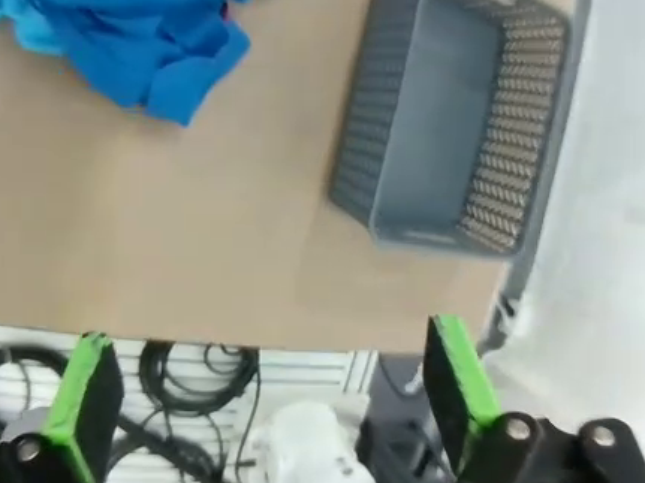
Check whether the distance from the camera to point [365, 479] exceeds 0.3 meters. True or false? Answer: True
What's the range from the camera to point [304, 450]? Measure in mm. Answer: 785 millimeters
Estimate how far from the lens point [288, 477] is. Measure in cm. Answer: 77.5 centimeters
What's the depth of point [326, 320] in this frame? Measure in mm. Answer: 694 millimeters
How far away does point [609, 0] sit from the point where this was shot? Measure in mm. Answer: 1683 millimeters
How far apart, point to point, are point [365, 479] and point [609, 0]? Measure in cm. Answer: 184.8 centimeters
